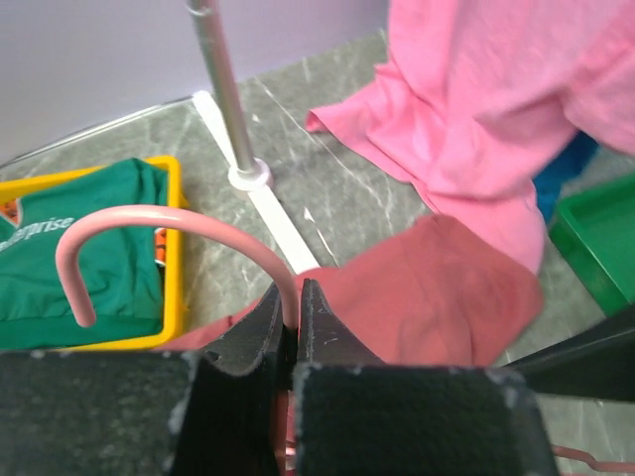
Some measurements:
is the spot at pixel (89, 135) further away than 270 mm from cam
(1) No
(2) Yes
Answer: (2)
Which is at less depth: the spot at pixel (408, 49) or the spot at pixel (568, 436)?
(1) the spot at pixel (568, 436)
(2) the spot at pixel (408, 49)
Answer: (1)
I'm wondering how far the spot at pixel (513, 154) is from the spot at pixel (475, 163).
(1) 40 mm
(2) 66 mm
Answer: (1)
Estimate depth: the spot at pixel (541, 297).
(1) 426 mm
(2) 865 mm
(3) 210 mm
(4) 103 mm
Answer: (1)
